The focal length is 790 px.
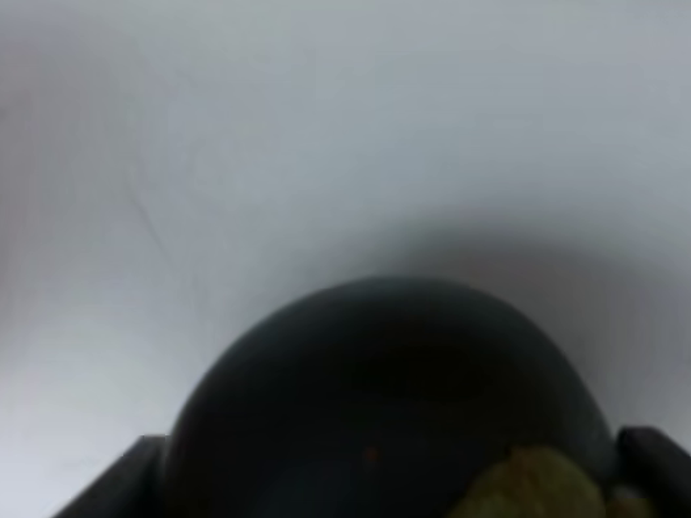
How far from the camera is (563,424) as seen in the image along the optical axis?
0.092 m

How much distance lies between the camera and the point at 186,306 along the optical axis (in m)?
0.139

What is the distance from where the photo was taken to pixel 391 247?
0.438 feet

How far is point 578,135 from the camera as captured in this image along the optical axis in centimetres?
12.7

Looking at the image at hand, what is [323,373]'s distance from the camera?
0.091 metres

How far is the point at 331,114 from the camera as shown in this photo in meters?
0.130

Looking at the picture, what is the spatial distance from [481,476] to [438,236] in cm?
5.5

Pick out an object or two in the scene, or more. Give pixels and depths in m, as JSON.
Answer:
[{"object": "mangosteen", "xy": [375, 412], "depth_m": 0.087}]

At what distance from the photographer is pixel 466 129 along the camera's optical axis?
129 mm

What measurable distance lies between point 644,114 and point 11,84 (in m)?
0.103

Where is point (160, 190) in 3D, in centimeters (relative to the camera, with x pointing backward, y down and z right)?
(-13.5, -1.1, -3.1)

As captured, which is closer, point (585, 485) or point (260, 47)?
point (585, 485)

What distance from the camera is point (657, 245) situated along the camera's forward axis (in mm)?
129

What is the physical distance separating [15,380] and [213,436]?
2.65 inches

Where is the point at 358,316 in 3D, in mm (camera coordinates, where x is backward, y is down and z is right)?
(-97, 7, 2)

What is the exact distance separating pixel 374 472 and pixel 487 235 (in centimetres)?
5.8

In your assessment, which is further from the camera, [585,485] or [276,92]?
[276,92]
